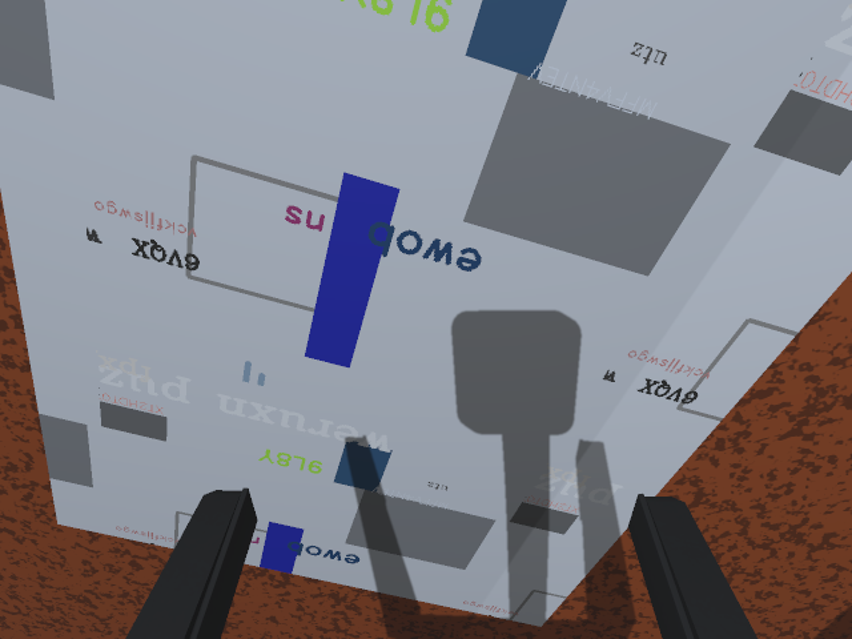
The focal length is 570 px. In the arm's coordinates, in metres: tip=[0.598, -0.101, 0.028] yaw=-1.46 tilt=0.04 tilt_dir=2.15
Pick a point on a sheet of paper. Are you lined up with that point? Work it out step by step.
Sheet of paper: at (413, 264)
Spot straight below the gripper: (451, 298)
Error right in the image ≈ -0.010 m
Error up in the image ≈ 0.011 m
Image right, in the arm's axes = (cos(yaw), sin(yaw)) = (cos(-1.46), sin(-1.46)) = (0.111, -0.994)
Image up, in the arm's axes = (-sin(yaw), cos(yaw)) = (0.994, 0.111)
Move = error right × image right + error up × image up = -0.010 × (0.111, -0.994) + 0.011 × (0.994, 0.111) = (0.010, 0.011) m
Goal = tip + move = (0.598, -0.101) + (0.010, 0.011) = (0.608, -0.090) m
Length of the move = √(0.010² + 0.011²) = 0.015 m
Lined up (within 0.02 m)? 0.015 < 0.02, so yes
